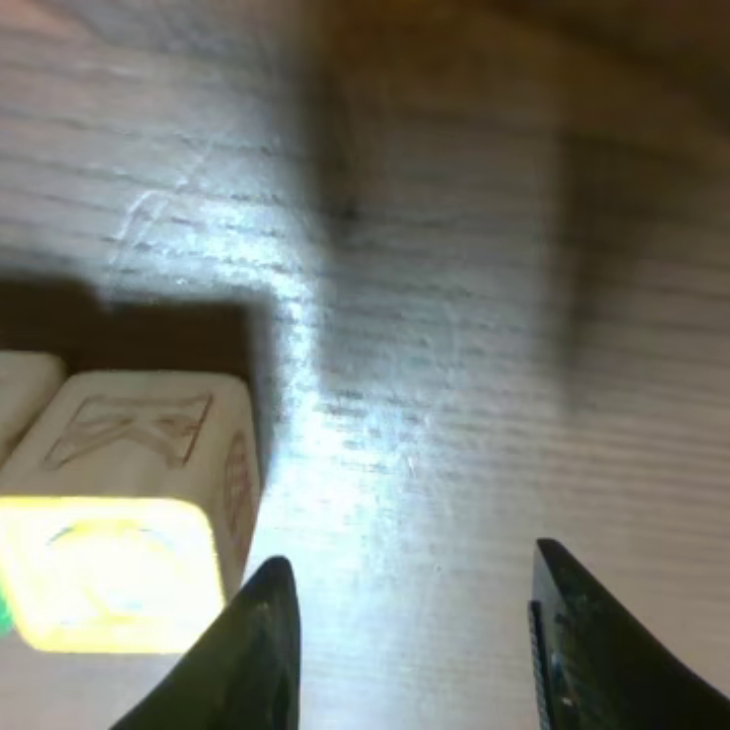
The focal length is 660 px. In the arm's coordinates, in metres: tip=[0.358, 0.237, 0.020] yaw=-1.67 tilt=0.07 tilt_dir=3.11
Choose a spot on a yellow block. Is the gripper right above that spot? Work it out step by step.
Yellow block: pixel (106, 568)
Spot straight below the gripper: (394, 476)
Gap right in the picture: about -0.039 m
Gap up in the picture: about 0.009 m (as if seen from straight overhead; perspective puts the point's pixel below the landing spot)
Picture right, in the arm's axes = (cos(yaw), sin(yaw)) = (cos(-1.67), sin(-1.67)) = (-0.099, -0.995)
Picture up, in the arm's axes = (-sin(yaw), cos(yaw)) = (0.995, -0.099)
Move = gap right * picture right + gap up * picture up = -0.039 * (-0.099, -0.995) + 0.009 * (0.995, -0.099) = (0.013, 0.038) m
Target = tip + move = (0.358, 0.237) + (0.013, 0.038) = (0.371, 0.275) m
Length of the move = sqrt(0.013^2 + 0.038^2) = 0.040 m
Lined up (within 0.02 m)? 0.040 >= 0.02, so no
